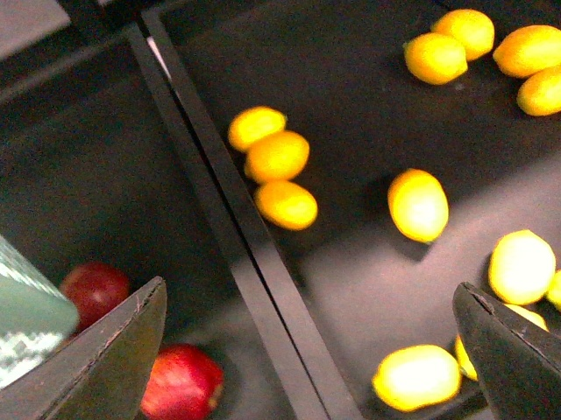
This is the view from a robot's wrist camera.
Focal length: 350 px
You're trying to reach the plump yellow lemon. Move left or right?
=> right
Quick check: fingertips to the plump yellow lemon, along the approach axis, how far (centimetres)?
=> 26.7 cm
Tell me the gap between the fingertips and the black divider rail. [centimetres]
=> 29.7 cm
